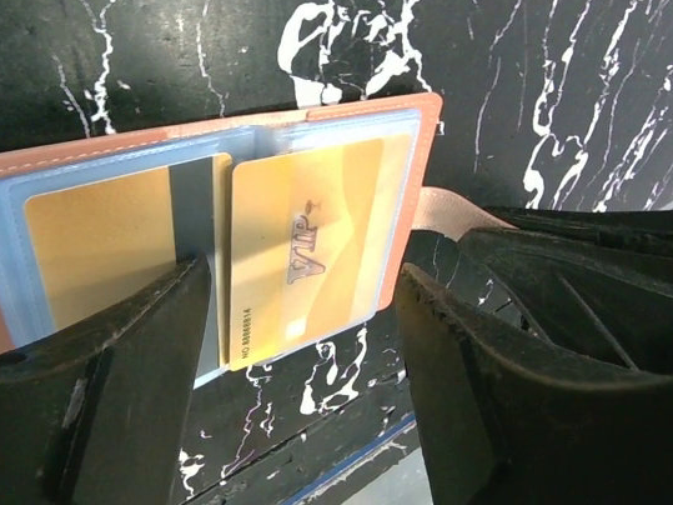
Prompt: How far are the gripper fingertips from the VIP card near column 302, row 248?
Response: That's about 1.8 centimetres.

